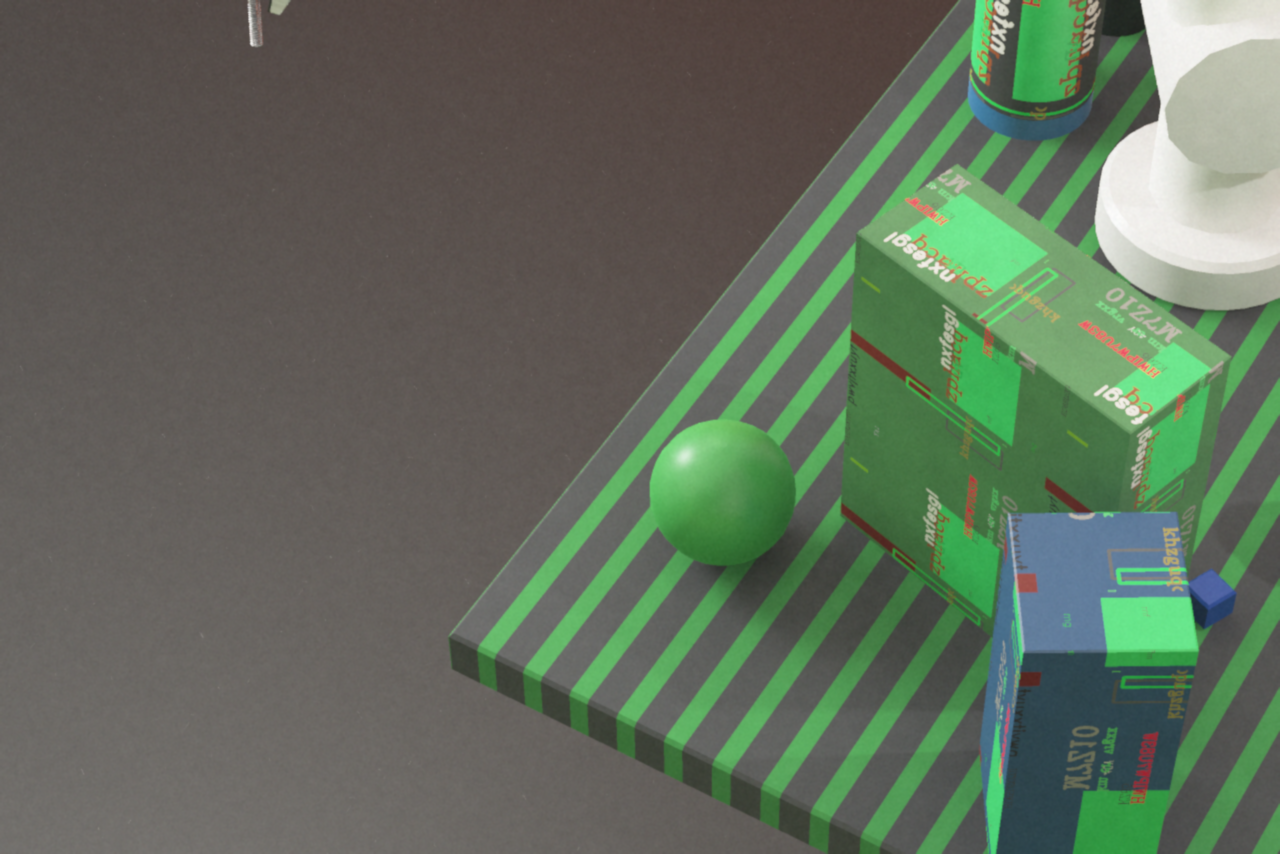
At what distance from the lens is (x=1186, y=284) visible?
155.8 cm

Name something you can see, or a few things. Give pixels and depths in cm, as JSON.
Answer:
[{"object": "cube", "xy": [1210, 598], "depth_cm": 142.6}]

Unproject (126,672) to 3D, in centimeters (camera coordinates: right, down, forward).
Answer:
(-43.7, 20.9, 256.9)

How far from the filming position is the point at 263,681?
8.400 feet

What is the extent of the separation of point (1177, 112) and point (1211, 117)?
18 millimetres

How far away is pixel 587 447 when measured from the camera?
8.948 ft

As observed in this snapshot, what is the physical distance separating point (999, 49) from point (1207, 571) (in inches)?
13.23

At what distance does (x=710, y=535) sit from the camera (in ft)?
4.666

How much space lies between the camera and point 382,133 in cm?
300.2

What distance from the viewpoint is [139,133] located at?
9.865 ft

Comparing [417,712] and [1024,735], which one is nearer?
[1024,735]

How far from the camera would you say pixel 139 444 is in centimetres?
273.7

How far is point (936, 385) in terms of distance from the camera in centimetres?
135.2

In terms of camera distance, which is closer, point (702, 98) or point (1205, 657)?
point (1205, 657)

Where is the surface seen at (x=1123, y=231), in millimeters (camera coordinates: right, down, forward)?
(251, -101, 1567)

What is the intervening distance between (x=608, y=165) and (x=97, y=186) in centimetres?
50.1

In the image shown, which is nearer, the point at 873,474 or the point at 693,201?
the point at 873,474

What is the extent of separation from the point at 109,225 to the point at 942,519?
1.664m
